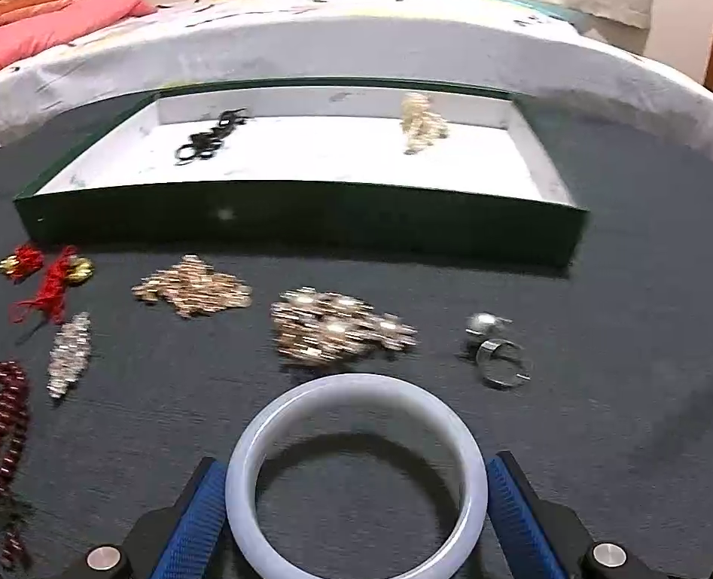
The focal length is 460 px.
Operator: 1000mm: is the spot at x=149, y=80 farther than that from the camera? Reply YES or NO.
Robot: NO
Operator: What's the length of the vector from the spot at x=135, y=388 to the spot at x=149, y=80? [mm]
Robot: around 640mm
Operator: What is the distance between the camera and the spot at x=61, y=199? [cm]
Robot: around 22.6cm
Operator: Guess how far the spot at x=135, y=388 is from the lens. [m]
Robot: around 0.163m
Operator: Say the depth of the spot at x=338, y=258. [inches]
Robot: around 8.9in
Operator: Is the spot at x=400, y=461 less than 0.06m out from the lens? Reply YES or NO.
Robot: NO
